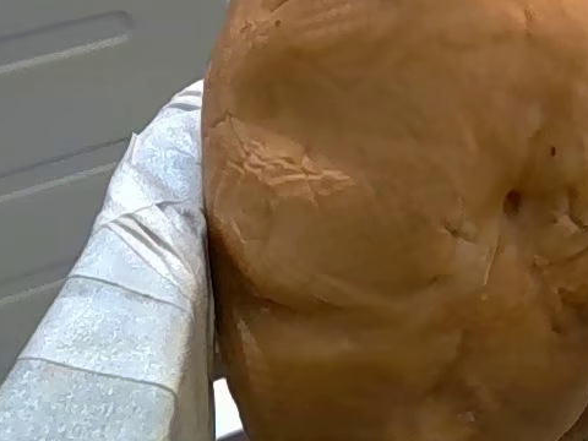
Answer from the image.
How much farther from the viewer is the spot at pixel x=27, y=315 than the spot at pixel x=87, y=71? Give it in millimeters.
73
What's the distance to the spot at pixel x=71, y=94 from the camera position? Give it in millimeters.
267
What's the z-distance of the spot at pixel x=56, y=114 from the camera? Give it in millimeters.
271
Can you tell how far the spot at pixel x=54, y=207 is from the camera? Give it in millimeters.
300
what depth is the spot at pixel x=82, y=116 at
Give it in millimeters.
275
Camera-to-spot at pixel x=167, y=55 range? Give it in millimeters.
268
